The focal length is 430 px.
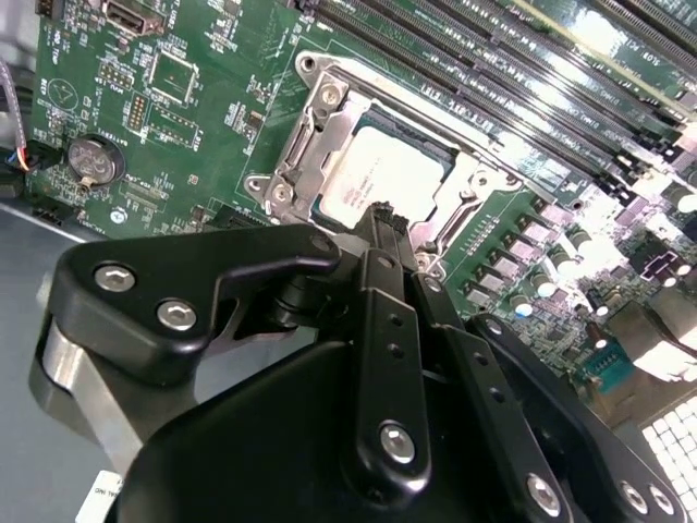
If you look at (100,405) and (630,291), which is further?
(630,291)

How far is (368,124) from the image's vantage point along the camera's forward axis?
16.7cm

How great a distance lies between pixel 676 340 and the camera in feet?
0.62

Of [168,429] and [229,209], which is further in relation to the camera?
[229,209]

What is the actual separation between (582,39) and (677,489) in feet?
0.61

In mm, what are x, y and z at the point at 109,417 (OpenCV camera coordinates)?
(-38, 26, 69)

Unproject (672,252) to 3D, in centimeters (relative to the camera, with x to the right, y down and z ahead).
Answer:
(13.5, -0.2, 17.8)

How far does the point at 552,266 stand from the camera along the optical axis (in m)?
0.20

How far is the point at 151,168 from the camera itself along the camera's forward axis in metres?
0.19

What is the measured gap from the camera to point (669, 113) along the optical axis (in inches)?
6.00

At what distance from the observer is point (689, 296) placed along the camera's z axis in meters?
0.19

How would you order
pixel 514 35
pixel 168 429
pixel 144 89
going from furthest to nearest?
pixel 144 89
pixel 514 35
pixel 168 429

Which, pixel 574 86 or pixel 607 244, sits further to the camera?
pixel 607 244

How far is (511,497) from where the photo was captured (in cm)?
6.5

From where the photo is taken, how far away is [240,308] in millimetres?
102

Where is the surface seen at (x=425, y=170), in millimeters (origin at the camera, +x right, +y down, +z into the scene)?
(31, -35, 172)

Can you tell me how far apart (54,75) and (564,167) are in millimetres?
207

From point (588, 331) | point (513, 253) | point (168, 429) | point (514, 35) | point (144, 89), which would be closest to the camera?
point (168, 429)

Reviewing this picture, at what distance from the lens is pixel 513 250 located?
0.19 metres

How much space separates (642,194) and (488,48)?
8.0 centimetres

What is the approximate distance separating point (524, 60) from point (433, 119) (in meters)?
0.04

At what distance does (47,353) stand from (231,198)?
12.5 centimetres

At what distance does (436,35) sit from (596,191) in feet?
0.31
